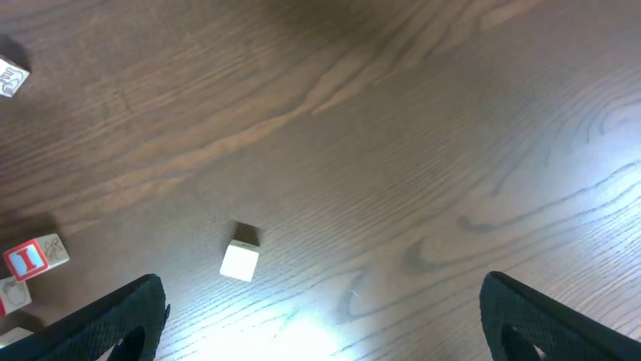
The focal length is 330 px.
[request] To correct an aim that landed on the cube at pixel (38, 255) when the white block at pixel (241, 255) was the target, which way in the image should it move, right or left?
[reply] Right.
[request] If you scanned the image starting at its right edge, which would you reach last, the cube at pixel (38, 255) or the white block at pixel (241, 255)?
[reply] The cube.
